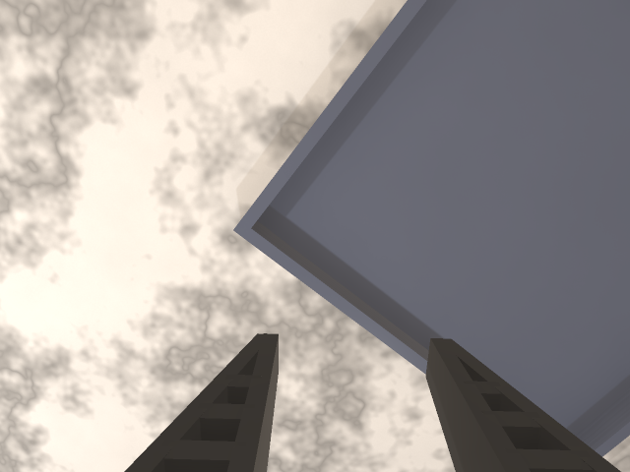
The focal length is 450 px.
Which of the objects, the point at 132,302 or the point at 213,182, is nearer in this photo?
the point at 213,182

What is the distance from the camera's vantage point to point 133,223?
28.2cm

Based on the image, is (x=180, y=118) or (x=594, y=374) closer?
(x=180, y=118)

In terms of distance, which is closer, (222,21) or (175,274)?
(222,21)

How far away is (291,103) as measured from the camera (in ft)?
0.839

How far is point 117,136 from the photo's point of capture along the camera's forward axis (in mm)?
267

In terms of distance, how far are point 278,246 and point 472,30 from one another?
6.22 inches

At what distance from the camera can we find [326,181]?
26.4 centimetres

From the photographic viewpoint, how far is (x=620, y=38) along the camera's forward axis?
0.234 metres

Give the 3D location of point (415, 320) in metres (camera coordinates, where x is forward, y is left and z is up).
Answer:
(0.285, -0.065, -0.054)

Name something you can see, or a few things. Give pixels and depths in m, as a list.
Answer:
- tray (478, 199): 0.262 m

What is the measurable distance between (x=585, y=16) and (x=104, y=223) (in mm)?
299

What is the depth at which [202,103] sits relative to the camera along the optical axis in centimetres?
25.9

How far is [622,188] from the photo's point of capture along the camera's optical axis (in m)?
0.255

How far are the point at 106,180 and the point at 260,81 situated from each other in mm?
113

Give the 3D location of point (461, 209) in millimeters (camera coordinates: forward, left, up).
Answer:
(264, -87, 15)

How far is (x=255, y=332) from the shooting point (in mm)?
298

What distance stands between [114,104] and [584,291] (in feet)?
0.999
